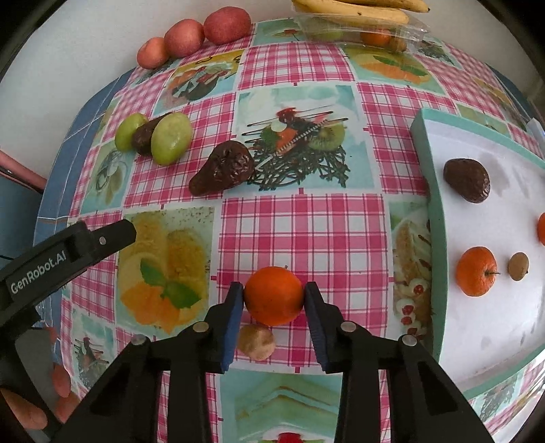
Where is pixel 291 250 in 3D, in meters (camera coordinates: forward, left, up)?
(0.143, -0.014, -0.012)

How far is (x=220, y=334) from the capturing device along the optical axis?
73mm

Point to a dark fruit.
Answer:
[467, 180]

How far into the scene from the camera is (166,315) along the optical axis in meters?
0.150

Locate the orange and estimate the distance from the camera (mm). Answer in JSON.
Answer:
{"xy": [273, 295], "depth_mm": 107}

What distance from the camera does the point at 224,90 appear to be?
0.188 m

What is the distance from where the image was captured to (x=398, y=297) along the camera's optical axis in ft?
0.399

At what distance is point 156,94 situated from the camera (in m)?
0.220

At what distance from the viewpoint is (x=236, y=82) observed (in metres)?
0.188

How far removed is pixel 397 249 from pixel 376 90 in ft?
0.517

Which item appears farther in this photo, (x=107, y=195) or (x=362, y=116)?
(x=107, y=195)

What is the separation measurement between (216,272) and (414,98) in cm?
25.0

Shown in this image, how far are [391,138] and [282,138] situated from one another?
0.095 metres

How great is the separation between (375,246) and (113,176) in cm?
29.5

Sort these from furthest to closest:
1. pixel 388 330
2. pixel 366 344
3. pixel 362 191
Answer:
pixel 362 191 → pixel 388 330 → pixel 366 344

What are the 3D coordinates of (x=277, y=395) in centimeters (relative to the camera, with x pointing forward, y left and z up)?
(12.0, -0.4, -11.9)

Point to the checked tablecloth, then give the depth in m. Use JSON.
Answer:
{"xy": [303, 224], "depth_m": 0.145}

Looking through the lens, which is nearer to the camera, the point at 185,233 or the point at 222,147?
the point at 222,147

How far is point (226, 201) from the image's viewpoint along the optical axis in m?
0.161

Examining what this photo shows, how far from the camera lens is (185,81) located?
0.690 ft
